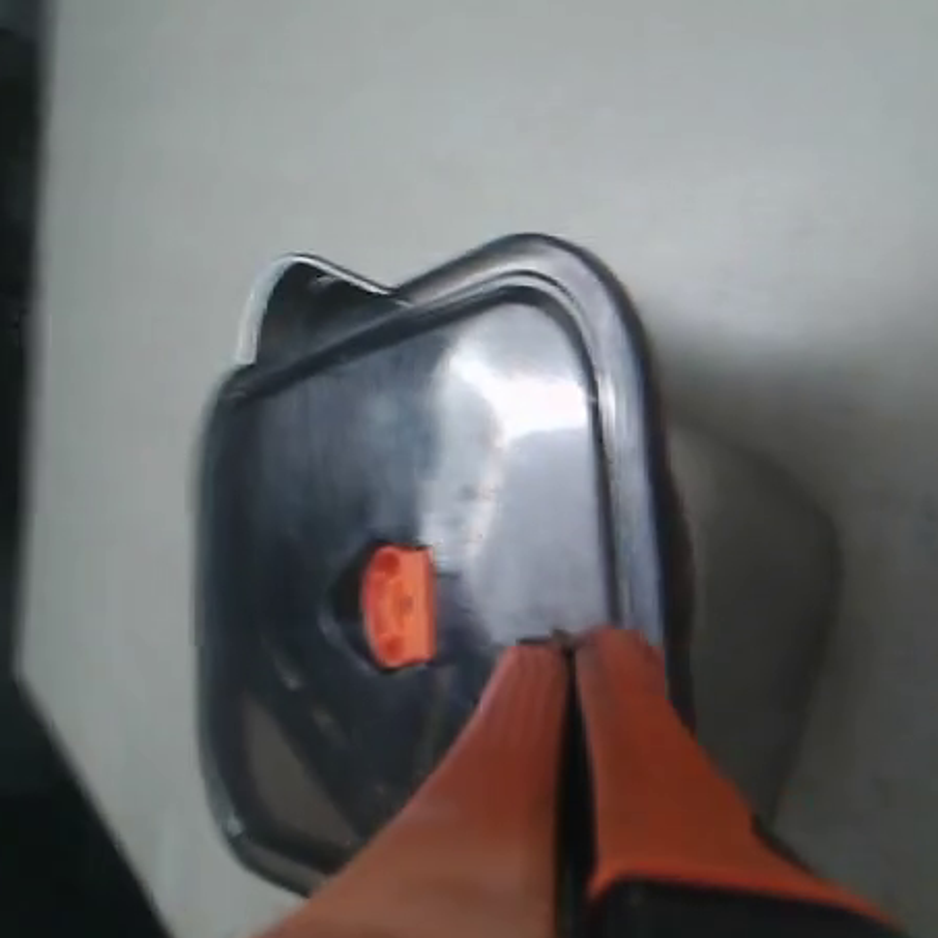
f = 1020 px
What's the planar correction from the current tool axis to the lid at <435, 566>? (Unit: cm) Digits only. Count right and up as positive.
-3.2, -4.2
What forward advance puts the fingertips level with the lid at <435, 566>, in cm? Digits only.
11.7
